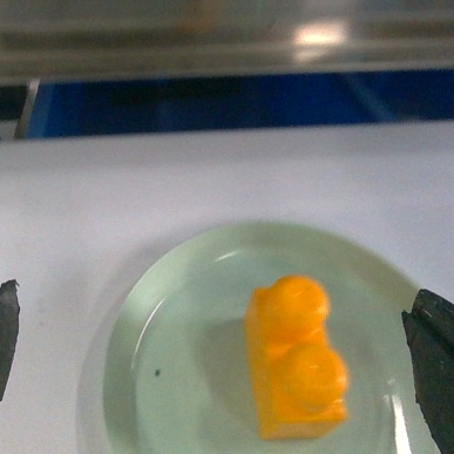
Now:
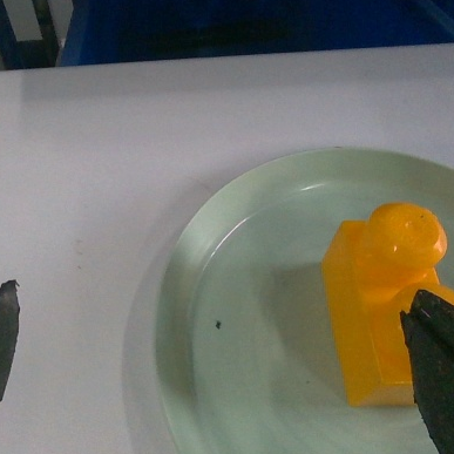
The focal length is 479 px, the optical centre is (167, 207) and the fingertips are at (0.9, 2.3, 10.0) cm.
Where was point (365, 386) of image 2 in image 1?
[271, 423]
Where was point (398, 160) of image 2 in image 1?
[308, 233]
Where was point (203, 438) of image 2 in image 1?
out of view
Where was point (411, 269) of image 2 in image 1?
[301, 329]
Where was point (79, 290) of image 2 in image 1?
[40, 343]
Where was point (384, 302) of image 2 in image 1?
[282, 355]
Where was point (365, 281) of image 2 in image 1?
[269, 338]
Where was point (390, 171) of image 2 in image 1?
[300, 243]
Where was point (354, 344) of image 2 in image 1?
[264, 388]
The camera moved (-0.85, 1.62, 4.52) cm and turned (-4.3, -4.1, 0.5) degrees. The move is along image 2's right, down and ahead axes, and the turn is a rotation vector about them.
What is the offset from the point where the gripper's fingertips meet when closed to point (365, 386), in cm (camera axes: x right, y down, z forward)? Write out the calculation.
Same point in image 1: (271, 423)
Lens distortion: small
Corrected for the turn = (271, 423) rotated by (4.3, 4.1, -0.5) degrees = (305, 383)
Parallax in x = 305 - 365 = -60 px
Pixels from centre = 305 - 167 = 138 px
Depth = (focal length × move right - pixels from centre × move ahead) / parallax = (479 × (-0.85) - 138 × 4.52) / (-60) = (-407.15 - 623.76) / (-60) = -1030.91 / (-60) = 17.2 cm
Right of the camera = (x - centre x) × depth / focal length = (365 - 167) × 17.2 / 479 = 7.1 cm
Down from the camera = (y - centre y) × depth / focal length = (386 - 207) × 17.2 / 479 = 6.4 cm
Offset = (right, down, depth) - fingertips = (7.1, 6.4, 17.2) - (0.9, 2.3, 10.0) = (6.2, 4.1, 7.2) cm
Between the fingers? no
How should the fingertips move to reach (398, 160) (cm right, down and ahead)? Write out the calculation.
Same point in image 1: (308, 233)
Lens distortion: small
Corrected for the turn = (308, 233) rotated by (4.3, 4.1, -0.5) degrees = (346, 196)
Parallax in x = 346 - 398 = -52 px
Pixels from centre = 346 - 167 = 179 px
Depth = (focal length × move right - pixels from centre × move ahead) / parallax = (479 × (-0.85) - 179 × 4.52) / (-52) = (-407.15 - 809.08) / (-52) = -1216.23 / (-52) = 23.4 cm
Right of the camera = (x - centre x) × depth / focal length = (398 - 167) × 23.4 / 479 = 11.3 cm
Down from the camera = (y - centre y) × depth / focal length = (160 - 207) × 23.4 / 479 = -2.3 cm
Offset = (right, down, depth) - fingertips = (11.3, -2.3, 23.4) - (0.9, 2.3, 10.0) = (10.4, -4.6, 13.4) cm
Between the fingers? no
